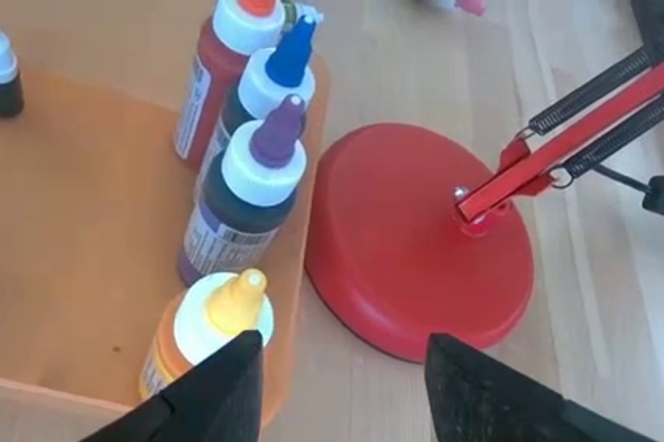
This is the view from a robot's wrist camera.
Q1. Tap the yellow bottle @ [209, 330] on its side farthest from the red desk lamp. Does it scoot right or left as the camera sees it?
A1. Right

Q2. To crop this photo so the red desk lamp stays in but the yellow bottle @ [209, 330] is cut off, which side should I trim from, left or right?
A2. Left

